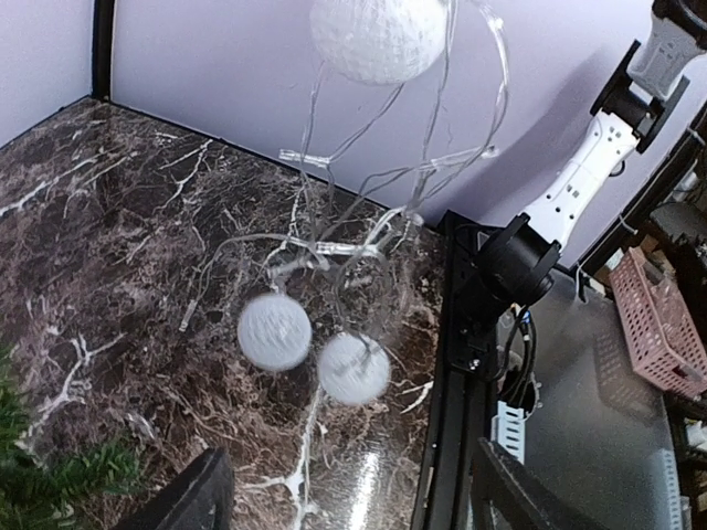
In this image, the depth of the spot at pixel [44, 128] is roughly 0.46m.
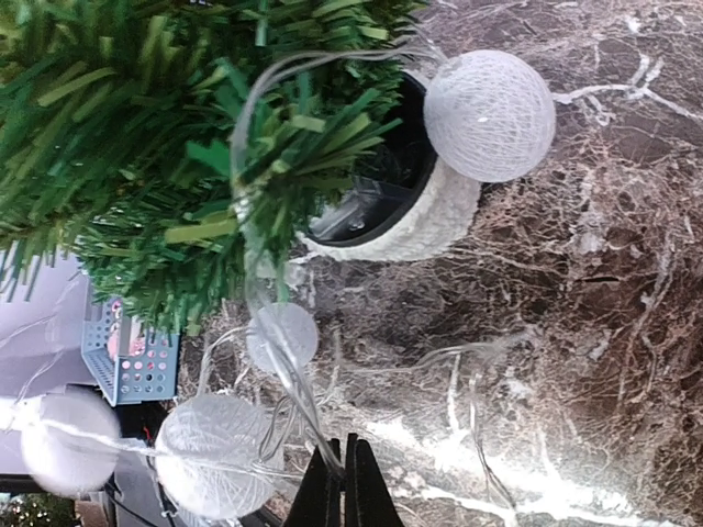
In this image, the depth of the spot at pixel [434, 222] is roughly 0.17m.
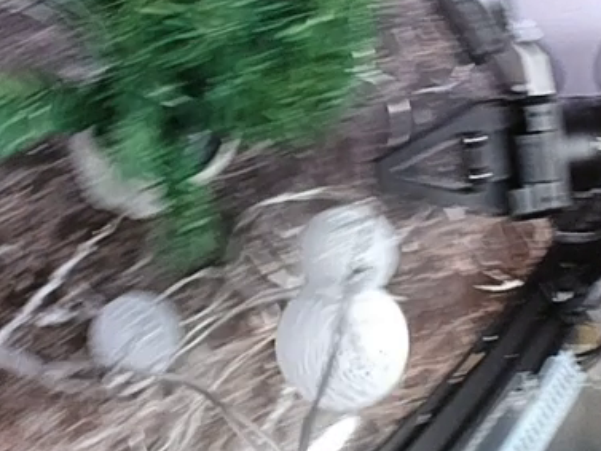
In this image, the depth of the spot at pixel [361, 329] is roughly 0.18m.
